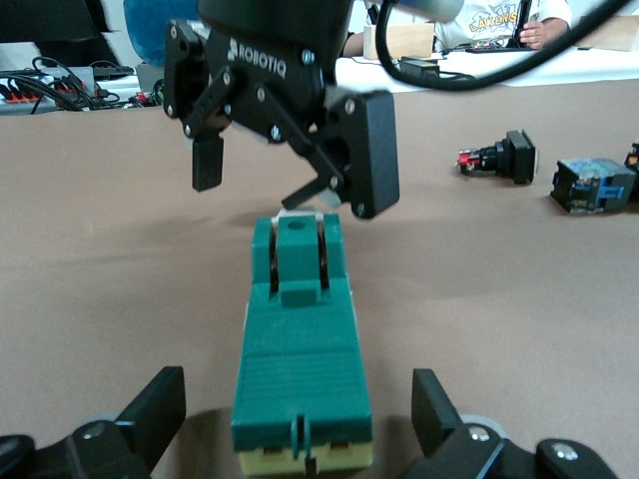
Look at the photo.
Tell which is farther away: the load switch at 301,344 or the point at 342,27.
The point at 342,27.

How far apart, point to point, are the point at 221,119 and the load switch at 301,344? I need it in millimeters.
158 millimeters.

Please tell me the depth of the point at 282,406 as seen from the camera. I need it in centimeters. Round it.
12 centimeters.

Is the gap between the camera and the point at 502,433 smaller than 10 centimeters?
No.

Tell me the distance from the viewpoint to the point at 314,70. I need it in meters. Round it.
0.18 meters.

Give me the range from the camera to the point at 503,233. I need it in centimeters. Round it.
26 centimeters.

